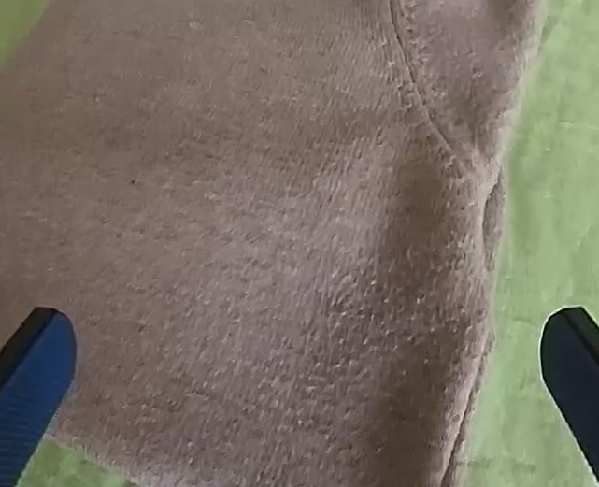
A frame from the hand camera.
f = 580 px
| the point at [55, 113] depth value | 20 centimetres |
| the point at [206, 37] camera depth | 21 centimetres |
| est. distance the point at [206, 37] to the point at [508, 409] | 18 centimetres |
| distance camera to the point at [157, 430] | 17 centimetres |
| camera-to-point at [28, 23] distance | 32 centimetres |
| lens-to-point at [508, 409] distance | 20 centimetres |
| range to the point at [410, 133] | 19 centimetres |
